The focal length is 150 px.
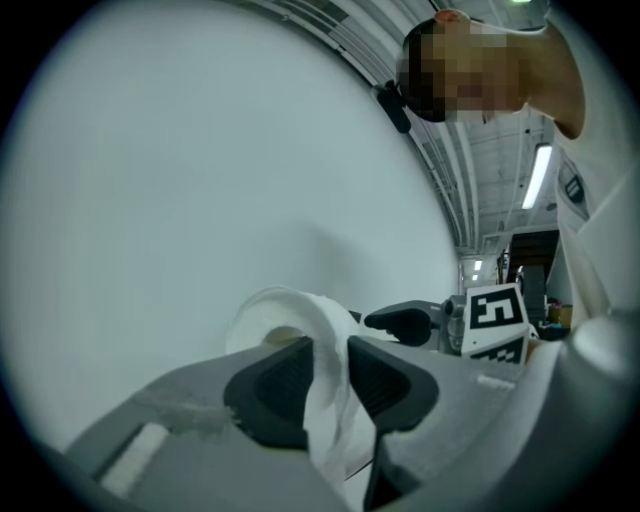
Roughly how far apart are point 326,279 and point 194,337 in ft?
0.958

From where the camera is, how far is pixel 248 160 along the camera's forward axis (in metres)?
0.264

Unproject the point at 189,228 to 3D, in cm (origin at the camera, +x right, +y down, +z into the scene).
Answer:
(-21.0, -4.4, 19.8)

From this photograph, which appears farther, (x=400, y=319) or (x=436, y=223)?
(x=436, y=223)

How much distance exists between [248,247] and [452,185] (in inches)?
89.69

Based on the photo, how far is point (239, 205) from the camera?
0.828 feet

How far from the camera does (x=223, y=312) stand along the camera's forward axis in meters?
0.222

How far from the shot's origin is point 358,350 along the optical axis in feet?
0.280

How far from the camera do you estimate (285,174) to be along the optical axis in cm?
31.8

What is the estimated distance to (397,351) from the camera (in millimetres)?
71

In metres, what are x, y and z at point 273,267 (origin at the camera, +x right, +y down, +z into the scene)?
(-0.090, 0.023, 0.287)

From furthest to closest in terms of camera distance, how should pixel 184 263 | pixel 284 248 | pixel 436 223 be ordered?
1. pixel 436 223
2. pixel 284 248
3. pixel 184 263

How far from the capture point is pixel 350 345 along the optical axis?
95 millimetres

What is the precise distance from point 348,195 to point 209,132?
394 millimetres

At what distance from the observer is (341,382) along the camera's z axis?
0.293 feet

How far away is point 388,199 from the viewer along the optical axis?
63.6 cm

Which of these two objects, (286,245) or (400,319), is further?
(286,245)

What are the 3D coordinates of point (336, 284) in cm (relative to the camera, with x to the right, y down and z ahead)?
(4.2, 7.4, 38.6)

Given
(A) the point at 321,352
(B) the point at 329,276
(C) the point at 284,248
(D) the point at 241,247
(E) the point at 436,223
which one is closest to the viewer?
(A) the point at 321,352

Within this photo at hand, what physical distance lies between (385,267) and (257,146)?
56.0 cm

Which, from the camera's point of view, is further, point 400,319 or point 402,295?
point 402,295

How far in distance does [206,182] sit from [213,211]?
56 mm

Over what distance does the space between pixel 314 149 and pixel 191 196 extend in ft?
1.117
